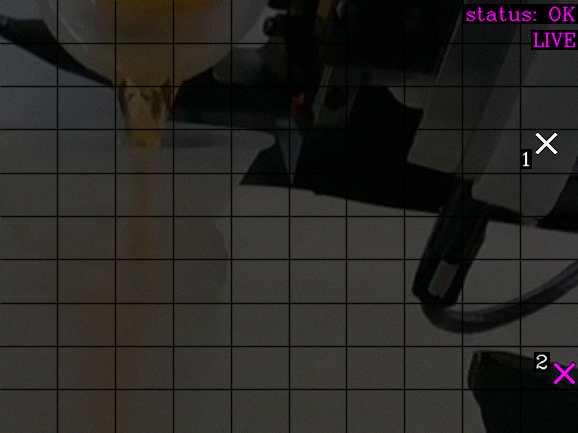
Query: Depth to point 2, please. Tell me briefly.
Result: About 0.095 meters.
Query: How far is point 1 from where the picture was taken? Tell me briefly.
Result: Point 1 sits about 0.160 meters away.
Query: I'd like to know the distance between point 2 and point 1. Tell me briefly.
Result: They're about 0.074 meters apart.
